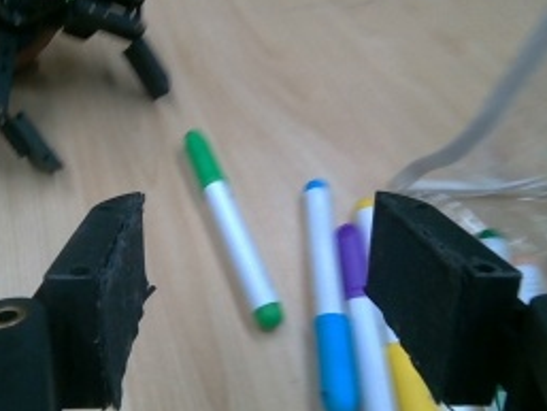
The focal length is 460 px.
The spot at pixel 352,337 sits 234 millimeters from the camera.
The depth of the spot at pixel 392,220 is 93 millimeters.
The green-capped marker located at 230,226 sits 255 millimeters from the camera.
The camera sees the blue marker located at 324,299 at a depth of 240 millimeters.
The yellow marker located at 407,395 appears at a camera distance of 220 millimeters.
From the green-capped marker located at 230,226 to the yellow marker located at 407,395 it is 117 millimeters.
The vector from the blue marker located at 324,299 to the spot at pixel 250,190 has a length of 85 millimeters.
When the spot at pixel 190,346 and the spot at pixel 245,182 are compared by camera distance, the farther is the spot at pixel 245,182.
